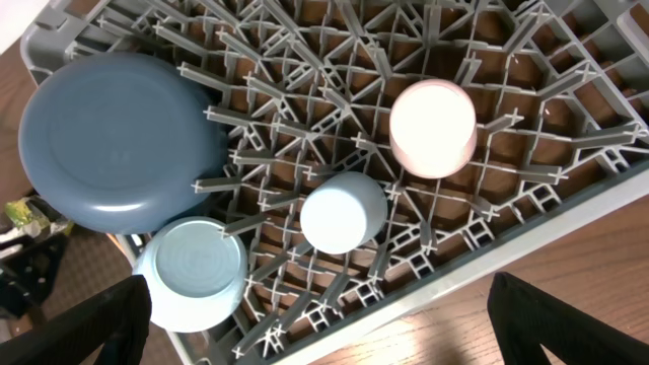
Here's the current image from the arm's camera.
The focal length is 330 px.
- the pink cup distance along gripper axis: 15.1 centimetres
- L/R of the pink cup w.r.t. gripper: right
